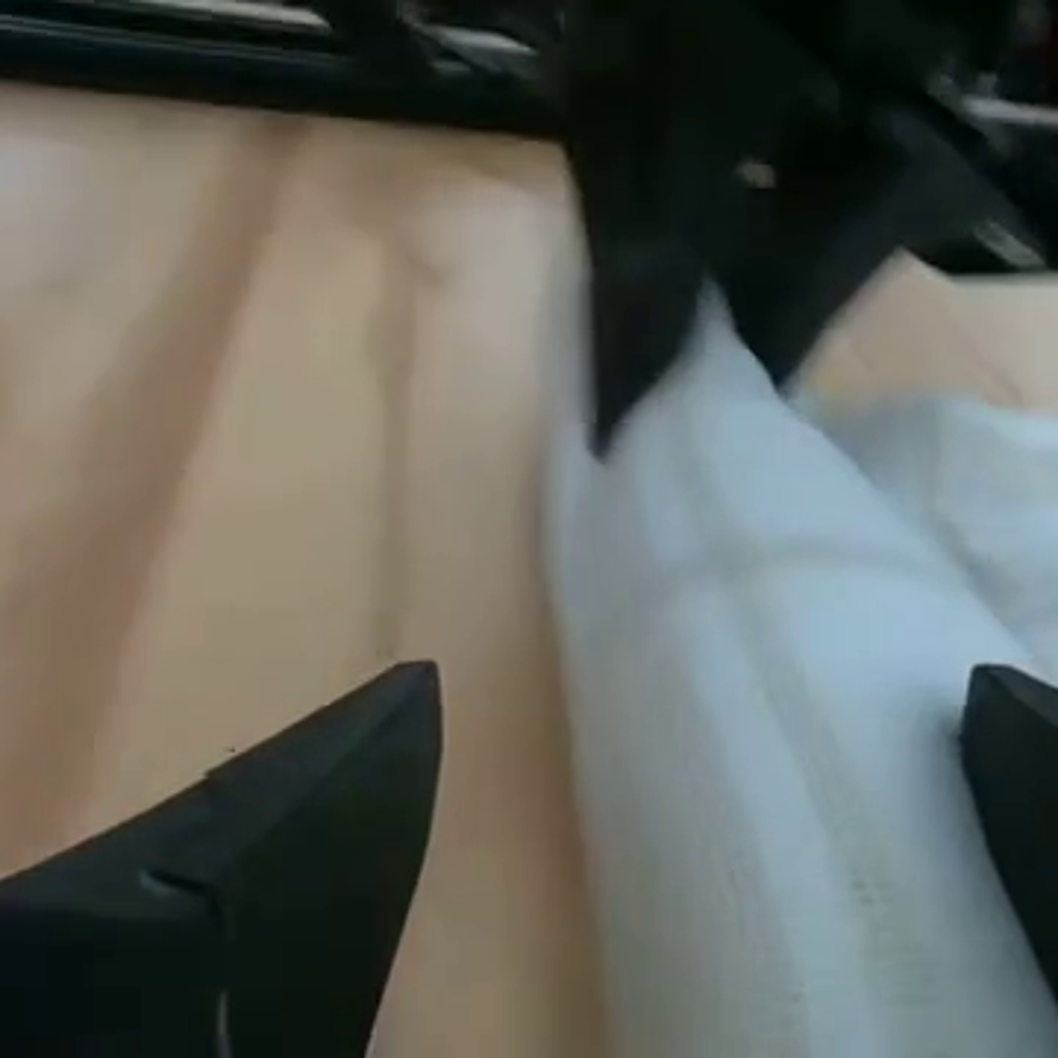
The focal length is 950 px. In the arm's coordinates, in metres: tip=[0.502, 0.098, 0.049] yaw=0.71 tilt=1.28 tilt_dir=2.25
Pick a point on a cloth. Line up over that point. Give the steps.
Cloth: at (803, 559)
Where the gripper would land: (693, 761)
Error right in the picture ~ 0.016 m
Error up in the picture ~ 0.030 m
Picture right, in the arm's axes = (cos(yaw), sin(yaw)) = (cos(0.71), sin(0.71)) = (0.758, 0.652)
Picture up, in the arm's axes = (-sin(yaw), cos(yaw)) = (-0.652, 0.758)
Move = error right * picture right + error up * picture up = 0.016 * (0.758, 0.652) + 0.030 * (-0.652, 0.758) = (-0.007, 0.033) m
New position = tip + move = (0.502, 0.098) + (-0.007, 0.033) = (0.495, 0.131) m
Distance to move = sqrt((-0.007)**2 + 0.033**2) = 0.034 m
Lined up to begin with (within 0.02 m)? 0.034 >= 0.02, so no
